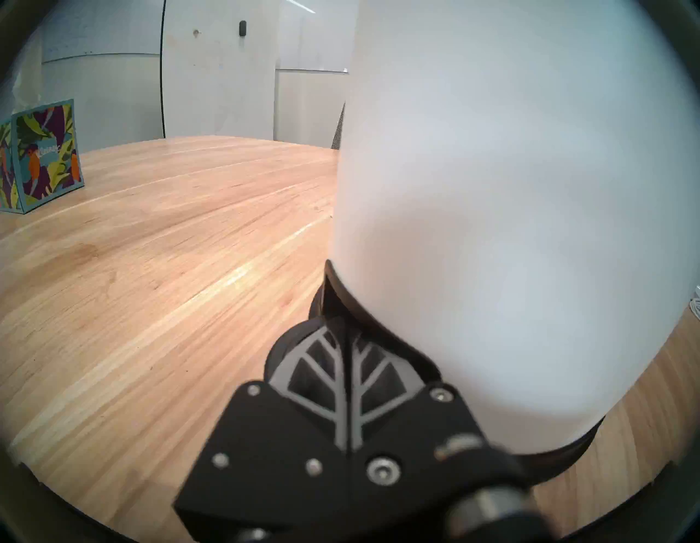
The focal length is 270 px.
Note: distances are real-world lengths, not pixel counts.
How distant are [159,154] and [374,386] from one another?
0.69m

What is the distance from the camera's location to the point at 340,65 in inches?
90.53

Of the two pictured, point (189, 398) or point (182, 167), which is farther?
point (182, 167)

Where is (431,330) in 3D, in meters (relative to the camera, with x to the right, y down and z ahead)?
(0.025, 0.019, 0.076)

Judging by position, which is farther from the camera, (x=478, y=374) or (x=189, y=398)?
(x=189, y=398)

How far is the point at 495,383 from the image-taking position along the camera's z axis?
2.73 inches

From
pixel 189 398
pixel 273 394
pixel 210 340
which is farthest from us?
pixel 210 340

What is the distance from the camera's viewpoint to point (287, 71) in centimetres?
250.4

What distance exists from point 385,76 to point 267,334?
0.415 ft

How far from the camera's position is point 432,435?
5.6cm

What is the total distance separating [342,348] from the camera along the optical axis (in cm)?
9.4

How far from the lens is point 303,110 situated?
8.606 ft

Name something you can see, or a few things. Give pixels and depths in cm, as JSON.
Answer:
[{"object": "black pedal", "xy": [334, 291], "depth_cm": 10.9}]

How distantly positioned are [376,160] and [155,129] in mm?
2480

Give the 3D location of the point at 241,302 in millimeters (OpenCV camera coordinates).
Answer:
(-64, 23, 160)

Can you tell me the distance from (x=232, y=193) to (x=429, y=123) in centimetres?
33.0

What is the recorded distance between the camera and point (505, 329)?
6.2 centimetres

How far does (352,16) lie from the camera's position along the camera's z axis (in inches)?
81.28
